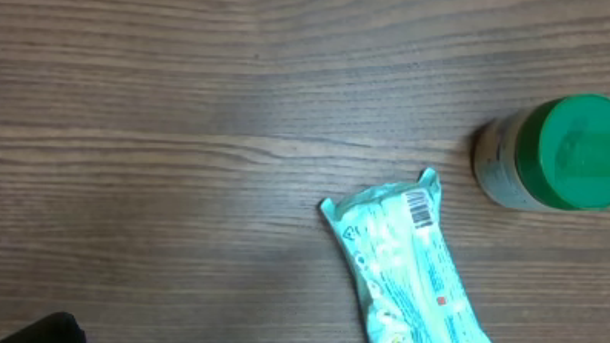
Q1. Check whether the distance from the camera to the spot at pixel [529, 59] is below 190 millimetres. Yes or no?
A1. No

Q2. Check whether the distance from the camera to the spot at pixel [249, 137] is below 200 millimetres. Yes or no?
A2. No

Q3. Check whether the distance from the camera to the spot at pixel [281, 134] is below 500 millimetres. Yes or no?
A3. Yes

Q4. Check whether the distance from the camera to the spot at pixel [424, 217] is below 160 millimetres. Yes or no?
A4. No

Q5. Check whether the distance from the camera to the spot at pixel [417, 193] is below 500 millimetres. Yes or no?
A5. Yes

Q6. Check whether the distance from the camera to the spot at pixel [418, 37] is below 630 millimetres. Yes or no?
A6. Yes

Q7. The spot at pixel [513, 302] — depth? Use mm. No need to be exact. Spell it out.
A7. Three hundred forty-one millimetres

